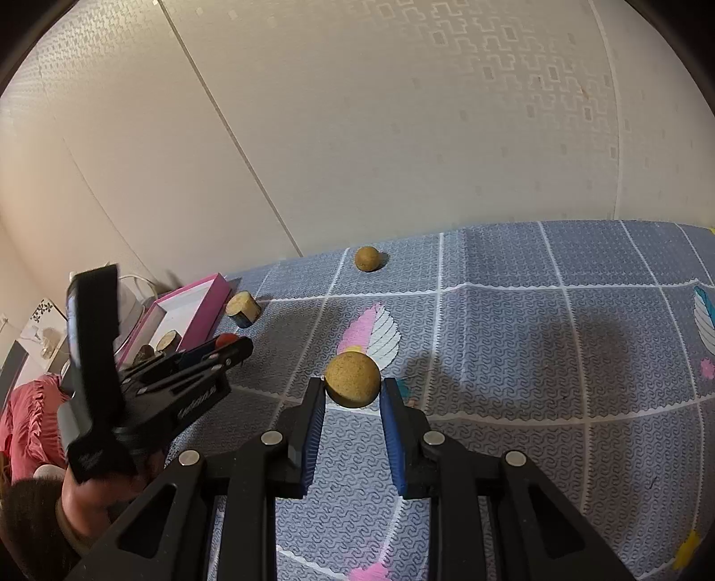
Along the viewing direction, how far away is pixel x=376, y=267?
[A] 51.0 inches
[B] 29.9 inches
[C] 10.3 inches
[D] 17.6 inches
[C]
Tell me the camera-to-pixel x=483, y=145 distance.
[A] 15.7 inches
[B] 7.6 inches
[B]
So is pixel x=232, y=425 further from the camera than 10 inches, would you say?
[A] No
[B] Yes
[A]
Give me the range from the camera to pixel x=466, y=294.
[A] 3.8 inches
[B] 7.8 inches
[B]
